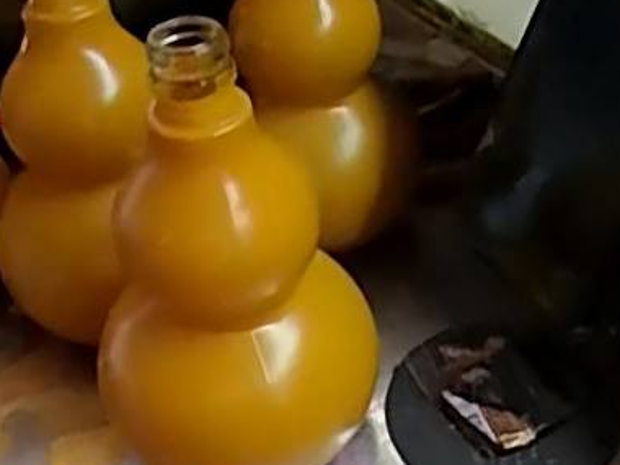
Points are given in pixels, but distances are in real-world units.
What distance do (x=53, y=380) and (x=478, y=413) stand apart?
18.2 centimetres

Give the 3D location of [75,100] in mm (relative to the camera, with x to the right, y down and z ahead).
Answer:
(-93, -53, 421)

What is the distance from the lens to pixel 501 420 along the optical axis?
1.352ft

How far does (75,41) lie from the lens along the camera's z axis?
408 millimetres

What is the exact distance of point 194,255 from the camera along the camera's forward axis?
0.339 meters

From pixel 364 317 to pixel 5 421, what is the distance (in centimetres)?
16.7

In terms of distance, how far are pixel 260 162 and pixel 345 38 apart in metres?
0.152

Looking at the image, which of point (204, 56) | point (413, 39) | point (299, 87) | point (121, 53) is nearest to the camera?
point (204, 56)

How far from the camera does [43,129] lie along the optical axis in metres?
0.433

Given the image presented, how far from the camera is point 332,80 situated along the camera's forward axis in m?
0.477

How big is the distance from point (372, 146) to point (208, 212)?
7.44 inches

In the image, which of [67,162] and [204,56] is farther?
[67,162]

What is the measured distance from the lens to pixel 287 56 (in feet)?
1.513

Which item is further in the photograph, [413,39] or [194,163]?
[413,39]

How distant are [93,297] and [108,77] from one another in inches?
3.65

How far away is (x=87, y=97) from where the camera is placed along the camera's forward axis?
1.374ft

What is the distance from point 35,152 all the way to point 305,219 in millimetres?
145

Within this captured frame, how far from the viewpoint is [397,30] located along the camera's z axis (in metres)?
0.671

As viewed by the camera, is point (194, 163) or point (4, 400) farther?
point (4, 400)

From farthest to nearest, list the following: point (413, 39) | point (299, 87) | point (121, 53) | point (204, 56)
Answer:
point (413, 39)
point (299, 87)
point (121, 53)
point (204, 56)

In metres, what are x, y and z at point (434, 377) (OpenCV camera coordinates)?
(0.052, 0.061, 0.443)

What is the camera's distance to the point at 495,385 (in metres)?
0.429

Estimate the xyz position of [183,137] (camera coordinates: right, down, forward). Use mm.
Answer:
(-39, -29, 322)
